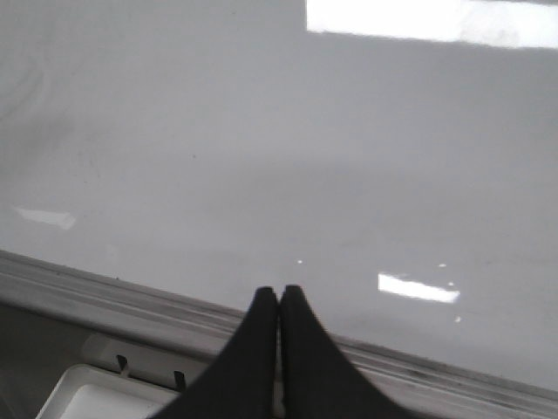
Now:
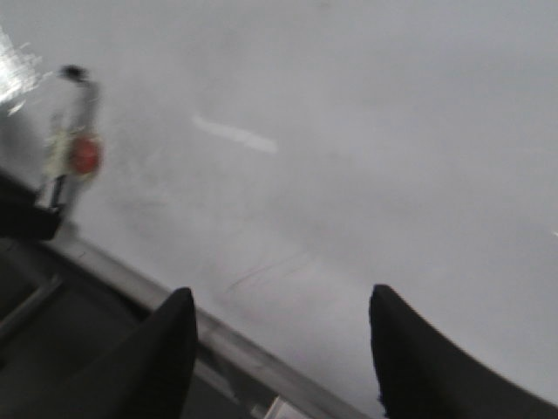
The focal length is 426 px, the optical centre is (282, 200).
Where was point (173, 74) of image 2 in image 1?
out of view
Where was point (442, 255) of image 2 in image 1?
[196, 29]
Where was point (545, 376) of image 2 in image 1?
[321, 132]
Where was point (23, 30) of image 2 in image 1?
out of view
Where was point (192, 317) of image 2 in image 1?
on the gripper
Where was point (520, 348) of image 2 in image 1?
[292, 109]
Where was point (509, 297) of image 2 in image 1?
[271, 54]
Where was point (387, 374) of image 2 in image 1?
on the gripper
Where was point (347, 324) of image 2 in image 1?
[96, 152]
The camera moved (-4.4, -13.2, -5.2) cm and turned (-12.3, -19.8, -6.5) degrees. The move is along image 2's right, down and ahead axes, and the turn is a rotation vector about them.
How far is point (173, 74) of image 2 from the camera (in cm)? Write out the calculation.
In image 1: out of view, so can't triangulate
Depth ~ 27.5 cm
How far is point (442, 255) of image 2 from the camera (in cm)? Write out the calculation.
In image 1: (196, 29)
Lens distortion: small
Without the rotation = (196, 29) rotated by (12.3, 19.8, 6.5) degrees = (372, -90)
Disparity in y = -90 - 255 = -345 px
Pixels from centre = -90 - 200 = -290 px
Depth = (focal length * move down - pixels from centre * move ahead) / disparity = (426 * (-13.2) - (-290) * (-5.2)) / (-345) = (-5623.2 - 1508) / (-345) = -7131.2 / (-345) = 20.7 cm
